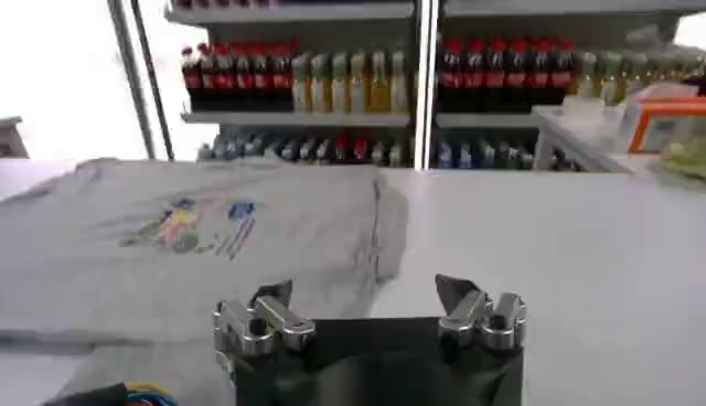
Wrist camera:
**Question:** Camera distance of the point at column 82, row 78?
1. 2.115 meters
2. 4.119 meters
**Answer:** 1

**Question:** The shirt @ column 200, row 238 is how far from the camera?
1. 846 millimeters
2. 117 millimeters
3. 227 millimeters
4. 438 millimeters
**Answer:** 4

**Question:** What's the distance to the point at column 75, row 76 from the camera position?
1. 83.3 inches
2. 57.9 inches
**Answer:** 1

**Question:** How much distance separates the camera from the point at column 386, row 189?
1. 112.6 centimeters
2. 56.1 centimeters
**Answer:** 2

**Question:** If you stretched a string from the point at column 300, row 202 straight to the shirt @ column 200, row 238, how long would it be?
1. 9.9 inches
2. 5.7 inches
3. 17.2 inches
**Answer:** 2

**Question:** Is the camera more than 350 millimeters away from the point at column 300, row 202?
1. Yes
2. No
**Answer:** 1

